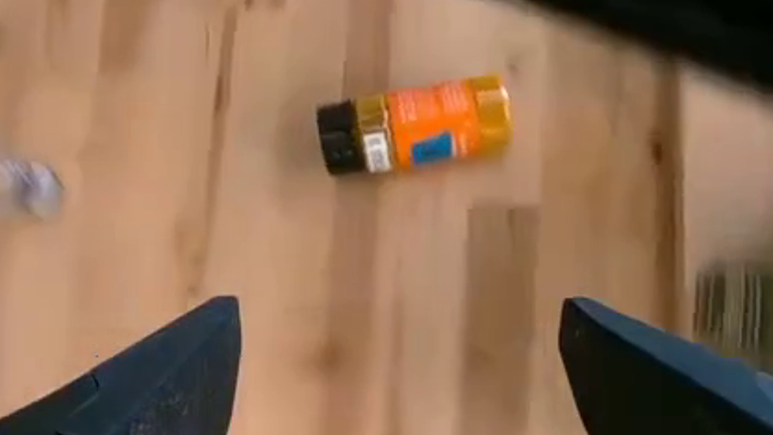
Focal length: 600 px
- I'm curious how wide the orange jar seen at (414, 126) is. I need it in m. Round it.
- Approximately 0.05 m
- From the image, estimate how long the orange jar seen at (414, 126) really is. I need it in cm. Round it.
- Approximately 11 cm
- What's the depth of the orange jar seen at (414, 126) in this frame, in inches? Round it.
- Approximately 14 in
